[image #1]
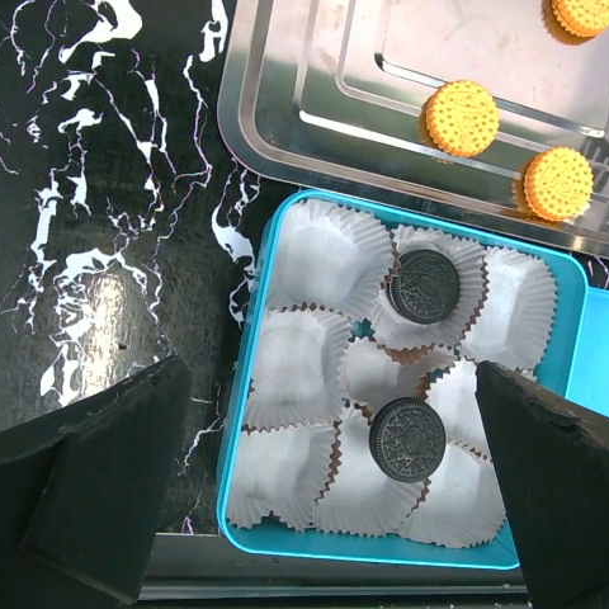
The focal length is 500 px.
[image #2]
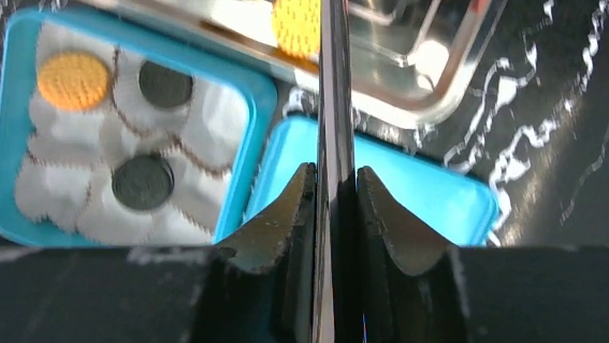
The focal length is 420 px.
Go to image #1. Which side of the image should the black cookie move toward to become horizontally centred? Left
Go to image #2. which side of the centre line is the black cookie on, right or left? Left
